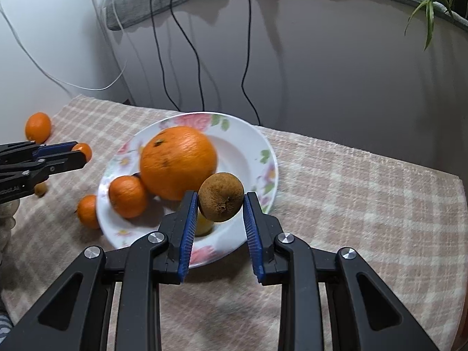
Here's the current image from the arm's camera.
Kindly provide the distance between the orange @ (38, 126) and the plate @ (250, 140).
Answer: About 0.423 m.
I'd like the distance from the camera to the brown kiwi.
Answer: About 0.109 m.
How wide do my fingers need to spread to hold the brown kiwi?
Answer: About 0.025 m.
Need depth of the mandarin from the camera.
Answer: About 0.174 m.
